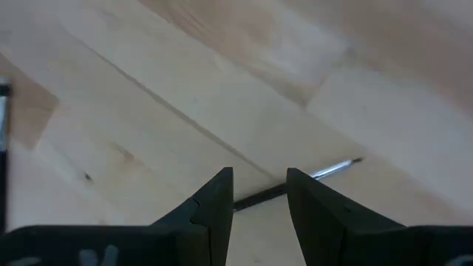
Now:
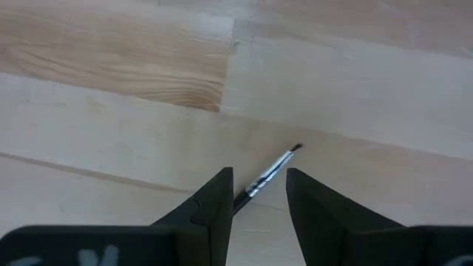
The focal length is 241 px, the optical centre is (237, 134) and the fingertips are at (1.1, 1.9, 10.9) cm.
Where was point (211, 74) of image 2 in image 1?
[312, 77]
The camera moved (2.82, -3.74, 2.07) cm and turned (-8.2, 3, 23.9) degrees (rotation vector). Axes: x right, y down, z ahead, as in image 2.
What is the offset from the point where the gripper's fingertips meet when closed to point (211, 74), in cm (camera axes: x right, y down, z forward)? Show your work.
Same point in image 1: (312, 77)
Lens distortion: small
With the camera's turn undone = (312, 77) rotated by (8.2, -3, -23.9) degrees = (265, 16)
Parallax in y = 16 - 74 = -58 px
Pixels from centre = 16 - 134 = -118 px
Depth = (focal length * move down - pixels from centre * move ahead) / parallax = (241 * (-3.74) - (-118) * 2.07) / (-58) = (-901.34 - (-244.26)) / (-58) = -657.08 / (-58) = 11.3 cm
Right of the camera = (x - centre x) * depth / focal length = (211 - 237) * 11.3 / 241 = -1.2 cm
Down from the camera = (y - centre y) * depth / focal length = (74 - 134) * 11.3 / 241 = -2.8 cm
Offset = (right, down, depth) - fingertips = (-1.2, -2.8, 11.3) - (1.1, 1.9, 10.9) = (-2.3, -4.7, 0.4) cm
Between the fingers? no
